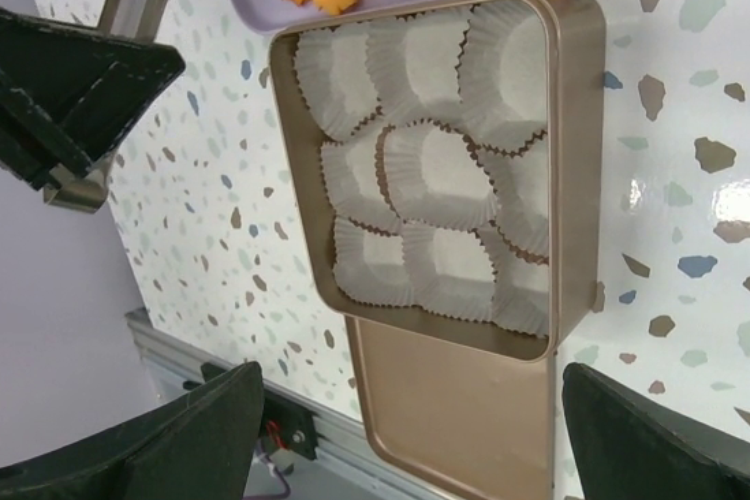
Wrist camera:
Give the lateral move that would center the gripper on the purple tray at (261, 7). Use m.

left 0.109

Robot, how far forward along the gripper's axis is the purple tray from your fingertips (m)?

0.325

